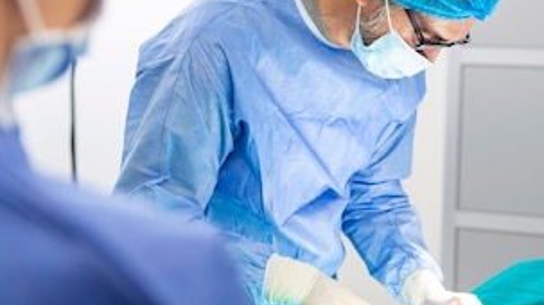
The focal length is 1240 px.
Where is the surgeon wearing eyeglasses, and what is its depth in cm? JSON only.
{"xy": [316, 117], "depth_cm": 203.3}
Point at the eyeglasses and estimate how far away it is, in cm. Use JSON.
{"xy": [431, 42], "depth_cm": 200.4}
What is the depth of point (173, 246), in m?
0.98
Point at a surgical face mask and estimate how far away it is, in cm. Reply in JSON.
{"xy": [43, 40], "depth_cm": 103.3}
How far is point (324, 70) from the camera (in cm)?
203.0
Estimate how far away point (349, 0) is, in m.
2.03
